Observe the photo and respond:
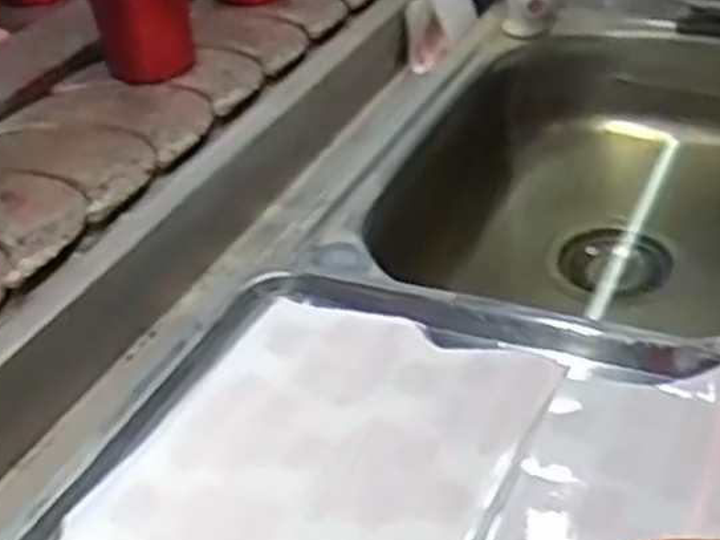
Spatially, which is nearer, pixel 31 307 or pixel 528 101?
pixel 31 307

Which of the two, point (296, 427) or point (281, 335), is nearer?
point (296, 427)

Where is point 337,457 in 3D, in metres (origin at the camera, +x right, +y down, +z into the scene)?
(-0.011, 0.093, 0.493)

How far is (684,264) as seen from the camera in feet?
2.368

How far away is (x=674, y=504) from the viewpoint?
450 mm

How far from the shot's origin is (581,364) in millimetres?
527

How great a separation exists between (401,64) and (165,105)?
245mm

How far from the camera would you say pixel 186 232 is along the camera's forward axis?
0.708 m

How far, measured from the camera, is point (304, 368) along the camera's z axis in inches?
21.48

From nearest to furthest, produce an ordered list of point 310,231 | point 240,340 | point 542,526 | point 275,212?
point 542,526 → point 240,340 → point 310,231 → point 275,212

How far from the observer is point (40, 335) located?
549mm

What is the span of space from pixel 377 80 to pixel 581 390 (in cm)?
45.1

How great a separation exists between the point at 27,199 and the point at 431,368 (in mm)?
329

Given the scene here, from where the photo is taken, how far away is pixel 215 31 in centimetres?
90.3

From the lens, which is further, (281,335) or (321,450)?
(281,335)

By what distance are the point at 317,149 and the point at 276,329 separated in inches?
9.96

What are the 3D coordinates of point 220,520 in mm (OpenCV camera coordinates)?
(-66, 118, 468)

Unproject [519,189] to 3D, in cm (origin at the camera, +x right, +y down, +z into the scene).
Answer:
(14.9, -7.6, 92.3)

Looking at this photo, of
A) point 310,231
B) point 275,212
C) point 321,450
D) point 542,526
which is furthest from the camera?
point 275,212

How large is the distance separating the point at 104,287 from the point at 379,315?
6.80 inches

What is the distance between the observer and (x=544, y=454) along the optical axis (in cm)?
47.8

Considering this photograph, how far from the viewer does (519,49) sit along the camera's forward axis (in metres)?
0.885

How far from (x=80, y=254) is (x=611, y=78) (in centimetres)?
52.8
